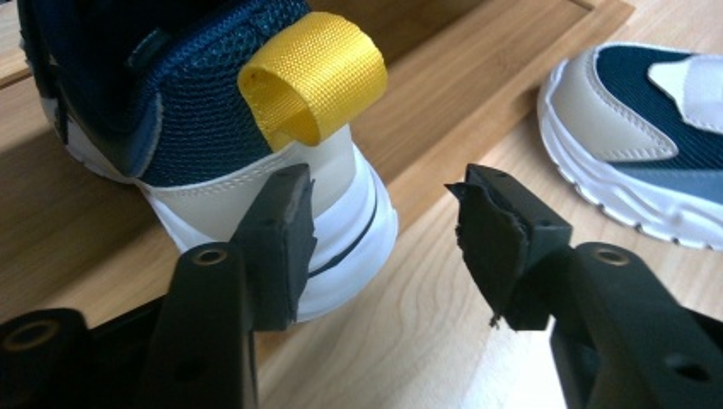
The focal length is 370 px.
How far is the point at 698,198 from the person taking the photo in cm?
16.0

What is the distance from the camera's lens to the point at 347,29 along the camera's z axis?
0.095 meters

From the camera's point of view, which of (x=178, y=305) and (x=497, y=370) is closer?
(x=178, y=305)

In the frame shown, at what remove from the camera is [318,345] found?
14.8 cm

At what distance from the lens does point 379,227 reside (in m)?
0.150

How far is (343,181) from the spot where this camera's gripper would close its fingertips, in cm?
2.7

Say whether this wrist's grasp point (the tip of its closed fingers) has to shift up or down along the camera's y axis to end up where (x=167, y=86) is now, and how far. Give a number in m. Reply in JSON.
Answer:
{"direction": "up", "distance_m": 0.028}

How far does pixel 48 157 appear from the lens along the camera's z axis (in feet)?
0.604

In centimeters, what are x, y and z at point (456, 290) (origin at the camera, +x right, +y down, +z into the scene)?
(4.1, 3.8, 16.2)

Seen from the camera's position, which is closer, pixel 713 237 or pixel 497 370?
pixel 497 370

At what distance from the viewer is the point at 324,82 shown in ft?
0.304

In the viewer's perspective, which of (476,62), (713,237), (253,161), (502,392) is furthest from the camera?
(476,62)

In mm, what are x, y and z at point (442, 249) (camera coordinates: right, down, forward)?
(37, 21, 171)

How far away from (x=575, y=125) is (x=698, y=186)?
5.5cm

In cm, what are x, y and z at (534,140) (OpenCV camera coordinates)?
(9.6, -3.6, 20.5)

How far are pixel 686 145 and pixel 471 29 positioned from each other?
0.481ft

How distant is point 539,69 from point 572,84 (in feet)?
0.173

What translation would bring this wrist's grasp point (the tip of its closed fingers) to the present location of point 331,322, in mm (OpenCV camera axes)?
(-17, 53, 45)

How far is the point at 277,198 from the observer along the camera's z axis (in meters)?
0.089

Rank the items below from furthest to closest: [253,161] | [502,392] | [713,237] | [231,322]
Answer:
[713,237] > [502,392] > [253,161] > [231,322]

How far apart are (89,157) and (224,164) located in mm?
92

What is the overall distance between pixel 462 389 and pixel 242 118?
12.6 cm

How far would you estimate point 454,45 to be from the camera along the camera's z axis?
0.239 m

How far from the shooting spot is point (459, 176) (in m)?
0.186

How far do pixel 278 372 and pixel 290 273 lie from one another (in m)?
0.080

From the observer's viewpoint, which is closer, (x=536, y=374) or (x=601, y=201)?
(x=536, y=374)

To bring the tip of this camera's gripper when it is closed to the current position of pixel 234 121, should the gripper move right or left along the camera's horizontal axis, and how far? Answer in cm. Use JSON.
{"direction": "left", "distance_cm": 4.2}
